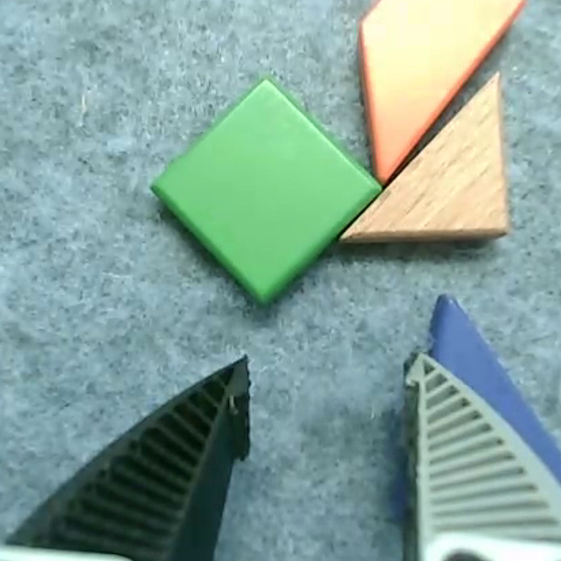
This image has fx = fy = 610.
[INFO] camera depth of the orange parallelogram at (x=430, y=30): 13cm.
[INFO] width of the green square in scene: 3cm.
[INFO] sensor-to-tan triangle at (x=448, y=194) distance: 13cm.
